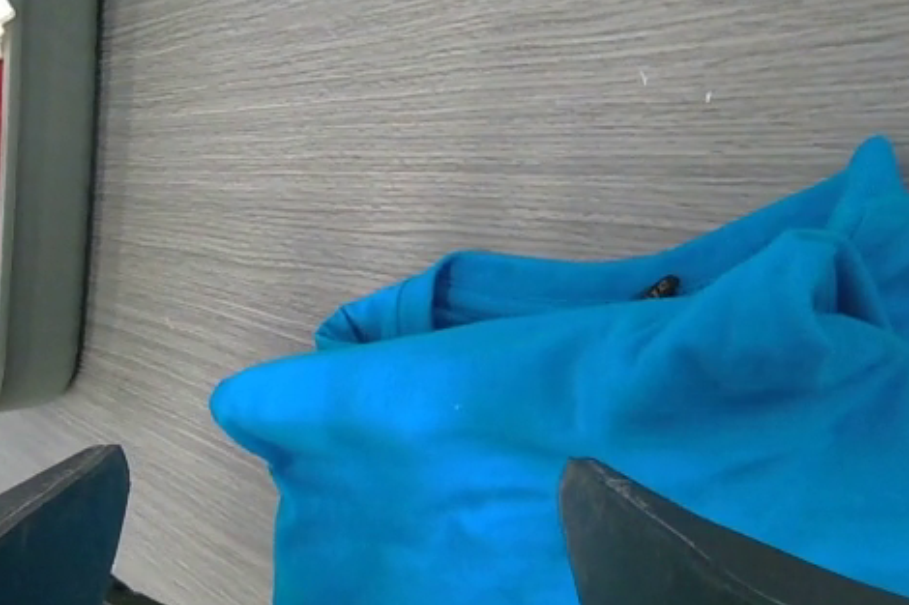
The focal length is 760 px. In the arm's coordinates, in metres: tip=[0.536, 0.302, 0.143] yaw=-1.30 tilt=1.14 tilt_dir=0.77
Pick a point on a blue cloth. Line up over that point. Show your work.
Blue cloth: pixel (786, 397)
Where the gripper would land: (618, 452)
Error right in the picture ≈ 0.056 m
Error up in the picture ≈ 0.016 m
Picture right, in the arm's axes = (cos(yaw), sin(yaw)) = (cos(-1.30), sin(-1.30)) = (0.267, -0.964)
Picture up, in the arm's axes = (-sin(yaw), cos(yaw)) = (0.964, 0.267)
Move = error right × picture right + error up × picture up = 0.056 × (0.267, -0.964) + 0.016 × (0.964, 0.267) = (0.030, -0.050) m
Goal = tip + move = (0.536, 0.302) + (0.030, -0.050) = (0.566, 0.252) m
Distance to move = √(0.030² + (-0.050)²) = 0.058 m
Already lined up (within 0.02 m)? 0.058 ≥ 0.02, so no
